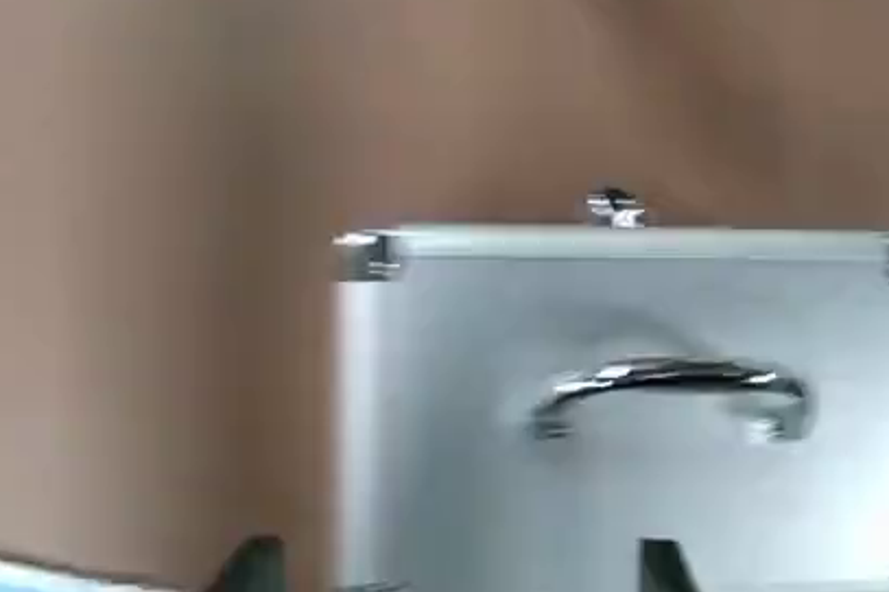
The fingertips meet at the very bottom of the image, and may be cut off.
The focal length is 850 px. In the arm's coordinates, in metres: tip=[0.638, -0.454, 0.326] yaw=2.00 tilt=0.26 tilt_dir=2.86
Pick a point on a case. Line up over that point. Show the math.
Case: pixel (440, 416)
Where the gripper would land: (419, 457)
Gap right in the image ≈ 0.007 m
Gap up in the image ≈ 0.015 m
Image right, in the arm's axes = (cos(yaw), sin(yaw)) = (cos(2.00), sin(2.00)) = (-0.416, 0.909)
Image up, in the arm's axes = (-sin(yaw), cos(yaw)) = (-0.909, -0.416)
Move = gap right × image right + gap up × image up = 0.007 × (-0.416, 0.909) + 0.015 × (-0.909, -0.416) = (-0.017, 0.000) m
New position = tip + move = (0.638, -0.454) + (-0.017, 0.000) = (0.621, -0.454) m
Distance to move = √((-0.017)² + 0.000²) = 0.017 m
Lined up to begin with (within 0.02 m)? 0.017 < 0.02, so yes
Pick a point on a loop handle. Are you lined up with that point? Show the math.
Loop handle: pixel (671, 374)
Where the gripper would land: (419, 457)
Gap right in the image ≈ 0.096 m
Gap up in the image ≈ 0.031 m
Image right, in the arm's axes = (cos(yaw), sin(yaw)) = (cos(2.00), sin(2.00)) = (-0.416, 0.909)
Image up, in the arm's axes = (-sin(yaw), cos(yaw)) = (-0.909, -0.416)
Move = gap right × image right + gap up × image up = 0.096 × (-0.416, 0.909) + 0.031 × (-0.909, -0.416) = (-0.068, 0.074) m
New position = tip + move = (0.638, -0.454) + (-0.068, 0.074) = (0.570, -0.380) m
Distance to move = √((-0.068)² + 0.074²) = 0.100 m
Lined up (within 0.02 m)? 0.100 ≥ 0.02, so no
